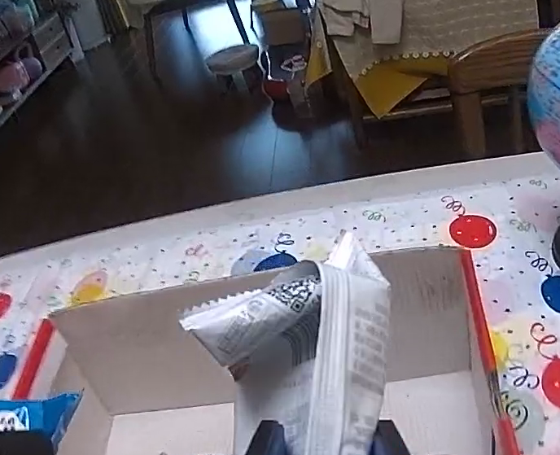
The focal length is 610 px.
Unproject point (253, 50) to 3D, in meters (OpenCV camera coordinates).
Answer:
(-0.139, -0.876, 2.923)

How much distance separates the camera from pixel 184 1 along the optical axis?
3581 millimetres

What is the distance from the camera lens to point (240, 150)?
2.485 m

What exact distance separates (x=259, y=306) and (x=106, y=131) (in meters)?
3.074

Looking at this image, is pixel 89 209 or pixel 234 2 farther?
pixel 234 2

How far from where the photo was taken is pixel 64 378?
0.387 metres

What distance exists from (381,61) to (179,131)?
1151 mm

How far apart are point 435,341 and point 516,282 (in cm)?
11.4

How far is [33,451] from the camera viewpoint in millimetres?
176

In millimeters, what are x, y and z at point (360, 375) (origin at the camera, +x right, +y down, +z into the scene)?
(18, 33, 132)

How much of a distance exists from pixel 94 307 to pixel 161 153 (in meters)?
2.340

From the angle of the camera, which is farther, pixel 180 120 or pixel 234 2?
pixel 234 2

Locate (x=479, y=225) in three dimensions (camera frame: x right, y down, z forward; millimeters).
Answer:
(177, -4, 519)

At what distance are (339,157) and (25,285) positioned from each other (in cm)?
168.9

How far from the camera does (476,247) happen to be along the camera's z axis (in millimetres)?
496

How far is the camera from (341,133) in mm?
2343

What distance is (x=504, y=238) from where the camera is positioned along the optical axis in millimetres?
497

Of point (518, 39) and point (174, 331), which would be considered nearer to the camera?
point (174, 331)

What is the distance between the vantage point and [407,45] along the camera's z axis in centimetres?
190.7

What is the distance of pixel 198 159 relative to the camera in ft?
8.271

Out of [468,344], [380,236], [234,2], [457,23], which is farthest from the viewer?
[234,2]

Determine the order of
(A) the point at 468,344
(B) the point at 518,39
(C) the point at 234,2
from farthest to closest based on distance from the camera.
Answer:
(C) the point at 234,2 > (B) the point at 518,39 > (A) the point at 468,344

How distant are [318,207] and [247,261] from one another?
0.311ft
